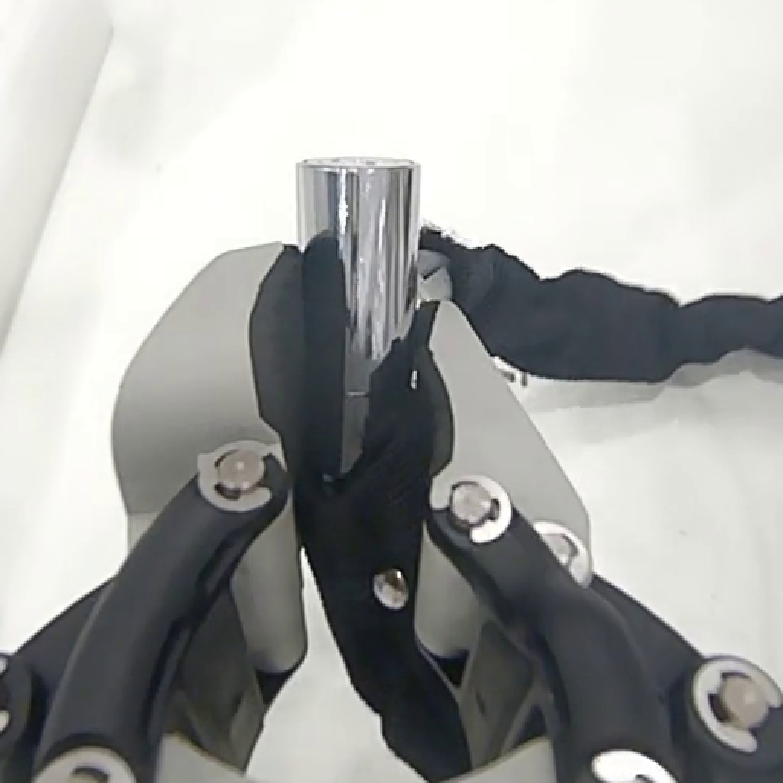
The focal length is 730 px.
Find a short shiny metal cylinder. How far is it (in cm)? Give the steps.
Position in the image: (357, 206)
Endpoints: (357, 157), (357, 454)
Size in the image = 454 − 157 = 297 px
True size ≈ 4.7 cm
Depth = focal length × true size ÷ size in the image = 730 × 4.7 ÷ 297 = 11.6 cm
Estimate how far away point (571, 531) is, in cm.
8.9
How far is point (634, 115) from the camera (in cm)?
28.2
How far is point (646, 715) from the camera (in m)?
0.067
